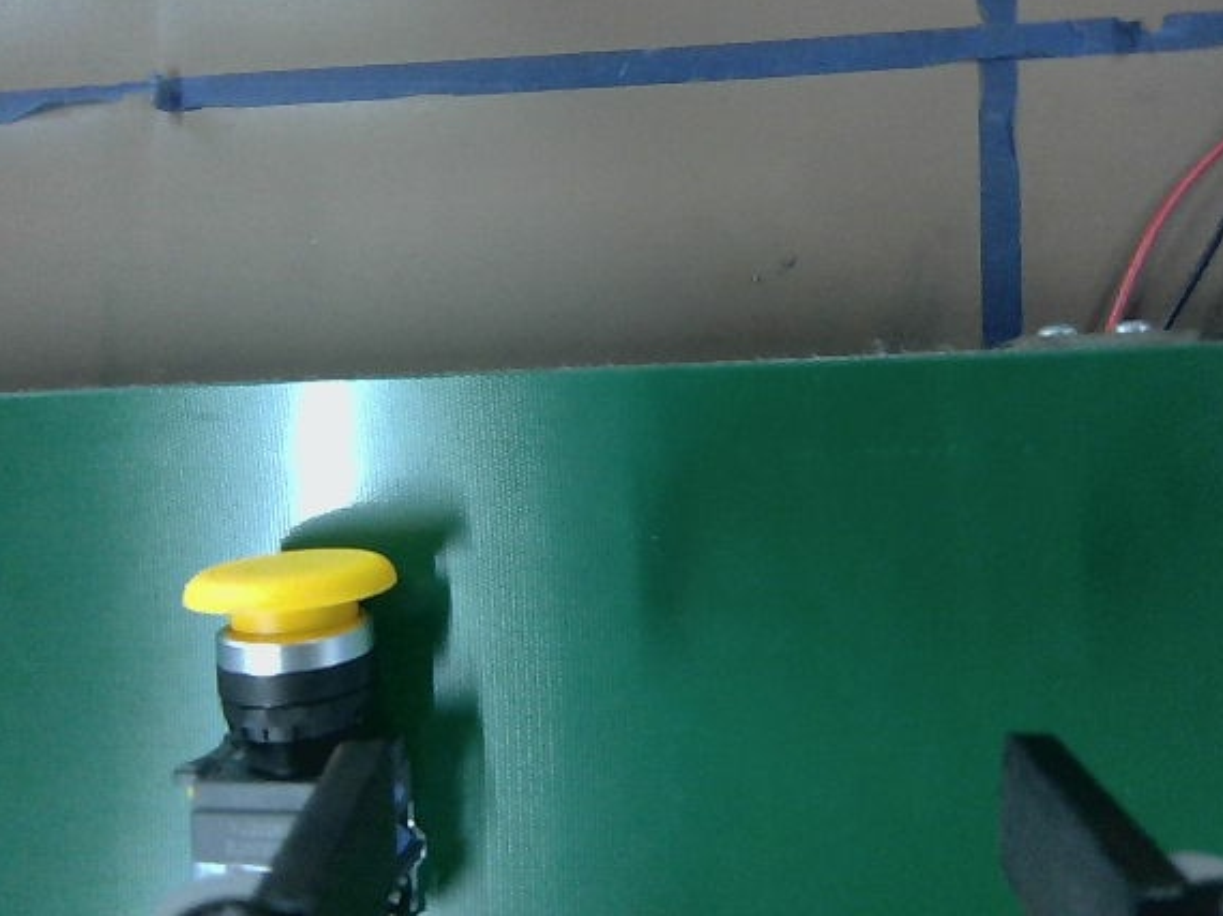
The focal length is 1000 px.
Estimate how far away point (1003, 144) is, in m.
0.266
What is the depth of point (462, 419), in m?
0.209
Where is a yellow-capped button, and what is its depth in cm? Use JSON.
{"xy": [301, 595], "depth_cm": 19.9}
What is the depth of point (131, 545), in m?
0.220
